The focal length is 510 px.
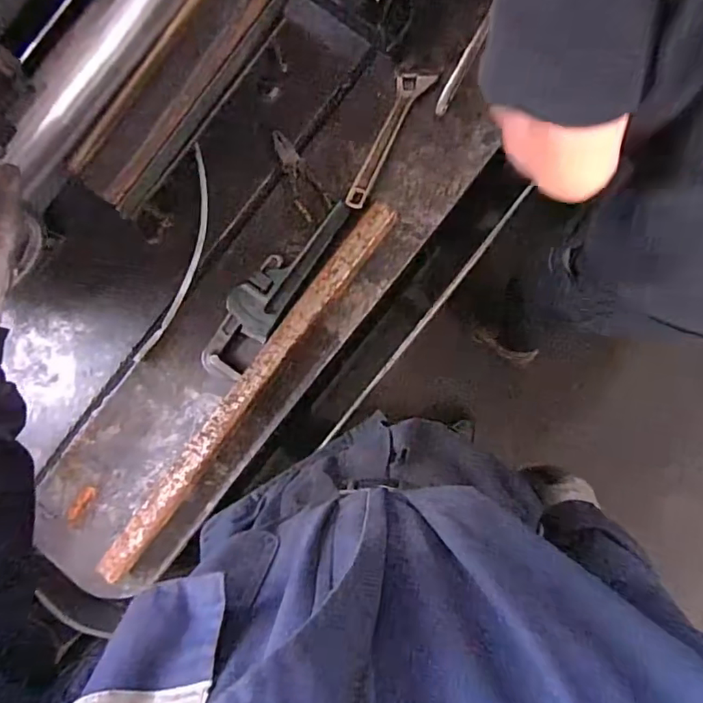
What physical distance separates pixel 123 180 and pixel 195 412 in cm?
41.0

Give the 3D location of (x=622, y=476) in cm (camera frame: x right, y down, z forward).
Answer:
(83.1, 38.5, 157.1)

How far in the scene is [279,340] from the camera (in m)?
0.857

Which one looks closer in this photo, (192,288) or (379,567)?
(379,567)

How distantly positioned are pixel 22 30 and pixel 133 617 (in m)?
0.751

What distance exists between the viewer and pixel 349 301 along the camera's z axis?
0.913 meters

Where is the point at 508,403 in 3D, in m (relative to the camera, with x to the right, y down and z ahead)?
(0.490, 0.161, 1.601)

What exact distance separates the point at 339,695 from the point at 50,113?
0.692 meters

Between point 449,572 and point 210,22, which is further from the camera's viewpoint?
point 210,22

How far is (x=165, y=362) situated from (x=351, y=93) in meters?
0.595

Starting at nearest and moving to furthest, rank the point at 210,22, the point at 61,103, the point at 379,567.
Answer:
the point at 379,567 < the point at 61,103 < the point at 210,22

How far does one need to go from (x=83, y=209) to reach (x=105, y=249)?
3.07 inches

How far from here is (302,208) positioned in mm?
910

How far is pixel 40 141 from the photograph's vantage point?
624mm

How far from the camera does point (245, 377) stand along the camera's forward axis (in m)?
0.872

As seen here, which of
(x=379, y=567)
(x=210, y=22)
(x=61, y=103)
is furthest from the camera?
(x=210, y=22)

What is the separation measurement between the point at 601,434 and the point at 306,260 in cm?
116.9

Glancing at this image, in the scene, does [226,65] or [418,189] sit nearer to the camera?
[226,65]

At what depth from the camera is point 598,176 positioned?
499 millimetres

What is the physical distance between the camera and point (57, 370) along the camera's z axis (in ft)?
3.259

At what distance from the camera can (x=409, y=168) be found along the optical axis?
35.76 inches

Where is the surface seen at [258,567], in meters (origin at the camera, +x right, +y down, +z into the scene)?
(-0.064, 0.149, 0.353)

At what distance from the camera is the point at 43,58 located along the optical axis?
2.018 feet
